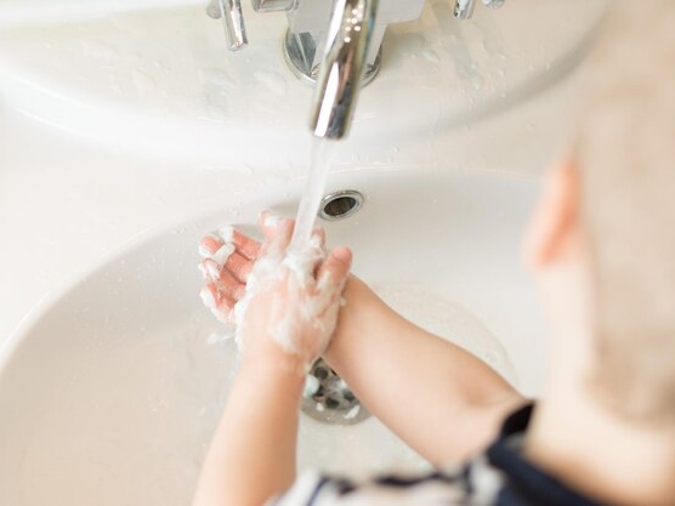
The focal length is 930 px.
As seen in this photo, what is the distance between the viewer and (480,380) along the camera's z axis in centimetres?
64

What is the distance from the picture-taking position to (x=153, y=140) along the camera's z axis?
0.70m

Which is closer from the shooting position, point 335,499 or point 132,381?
point 335,499

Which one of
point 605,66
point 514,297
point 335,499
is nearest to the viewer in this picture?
point 605,66

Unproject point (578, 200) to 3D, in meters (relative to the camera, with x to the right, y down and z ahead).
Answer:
(0.09, -0.02, 0.36)

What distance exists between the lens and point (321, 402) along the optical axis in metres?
0.77

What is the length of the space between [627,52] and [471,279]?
0.47 metres

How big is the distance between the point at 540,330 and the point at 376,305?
0.19 m

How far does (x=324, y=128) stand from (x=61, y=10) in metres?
0.29

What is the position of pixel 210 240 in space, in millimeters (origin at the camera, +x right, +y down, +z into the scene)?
(-95, -9, 693)

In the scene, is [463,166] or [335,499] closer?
[335,499]

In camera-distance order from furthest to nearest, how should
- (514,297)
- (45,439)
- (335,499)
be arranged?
(514,297), (45,439), (335,499)

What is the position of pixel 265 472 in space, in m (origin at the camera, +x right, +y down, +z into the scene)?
(-0.05, 0.14, 0.58)

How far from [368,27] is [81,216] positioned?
0.26 m

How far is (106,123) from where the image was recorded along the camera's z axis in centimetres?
70

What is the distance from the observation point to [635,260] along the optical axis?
0.33m

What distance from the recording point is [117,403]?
699 mm

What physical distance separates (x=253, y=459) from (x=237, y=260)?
173 mm

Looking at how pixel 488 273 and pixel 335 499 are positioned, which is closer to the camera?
pixel 335 499

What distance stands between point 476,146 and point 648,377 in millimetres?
406

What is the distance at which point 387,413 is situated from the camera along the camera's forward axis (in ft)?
2.15

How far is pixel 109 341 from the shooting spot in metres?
0.71

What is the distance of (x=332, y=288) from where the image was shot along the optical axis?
2.16 ft
